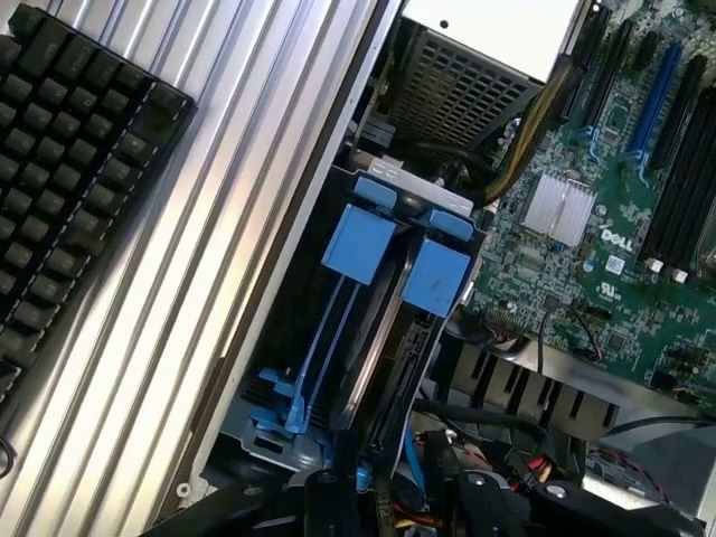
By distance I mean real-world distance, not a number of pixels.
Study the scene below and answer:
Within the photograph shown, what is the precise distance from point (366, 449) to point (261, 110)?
0.831 ft

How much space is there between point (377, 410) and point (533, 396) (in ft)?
0.361

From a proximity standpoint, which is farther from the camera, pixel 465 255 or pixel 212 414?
pixel 465 255

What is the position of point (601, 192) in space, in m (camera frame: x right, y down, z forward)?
(0.180, -0.059, 0.322)

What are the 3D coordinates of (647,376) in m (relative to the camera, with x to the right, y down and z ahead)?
(0.216, 0.077, 0.325)

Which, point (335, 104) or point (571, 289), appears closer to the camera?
point (335, 104)

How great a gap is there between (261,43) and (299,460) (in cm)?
29.1

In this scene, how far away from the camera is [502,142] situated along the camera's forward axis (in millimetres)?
305

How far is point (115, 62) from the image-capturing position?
0.280m

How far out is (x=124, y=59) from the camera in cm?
29.4

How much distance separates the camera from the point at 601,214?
32.0 cm

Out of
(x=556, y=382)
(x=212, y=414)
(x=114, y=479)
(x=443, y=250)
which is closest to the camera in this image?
(x=212, y=414)

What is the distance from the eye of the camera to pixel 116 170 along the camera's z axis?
0.277 metres

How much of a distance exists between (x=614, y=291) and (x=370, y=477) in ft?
0.810

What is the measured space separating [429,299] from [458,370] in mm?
81

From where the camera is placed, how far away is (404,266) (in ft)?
0.590

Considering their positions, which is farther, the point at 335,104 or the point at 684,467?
the point at 684,467

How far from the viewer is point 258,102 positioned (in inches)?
12.73

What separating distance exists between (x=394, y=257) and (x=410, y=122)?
0.099 m

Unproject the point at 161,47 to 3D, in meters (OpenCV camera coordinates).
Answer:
(-0.141, -0.163, 0.315)

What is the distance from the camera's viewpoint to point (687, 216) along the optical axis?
32.2 centimetres

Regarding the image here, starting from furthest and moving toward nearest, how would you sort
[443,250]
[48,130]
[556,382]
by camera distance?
1. [48,130]
2. [556,382]
3. [443,250]

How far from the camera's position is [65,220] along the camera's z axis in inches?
10.99
